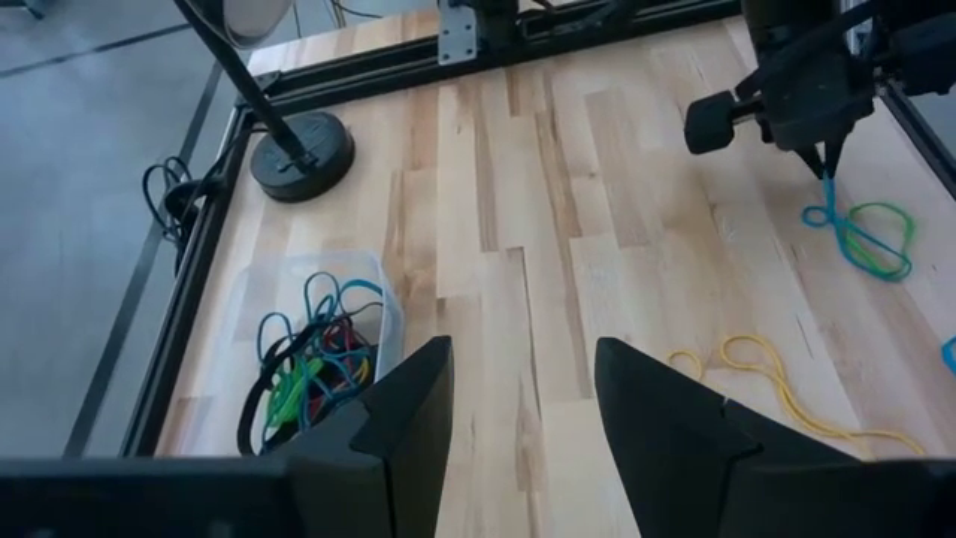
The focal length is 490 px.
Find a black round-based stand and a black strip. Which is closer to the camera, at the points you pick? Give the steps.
Black round-based stand: pixel (290, 186), depth ≈ 55.8 cm
Black strip: pixel (147, 36), depth ≈ 279.1 cm
Comparison: 55.8 < 279.1
Closer to the camera: black round-based stand
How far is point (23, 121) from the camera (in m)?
2.593
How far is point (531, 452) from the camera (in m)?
0.373
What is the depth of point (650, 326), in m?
0.402
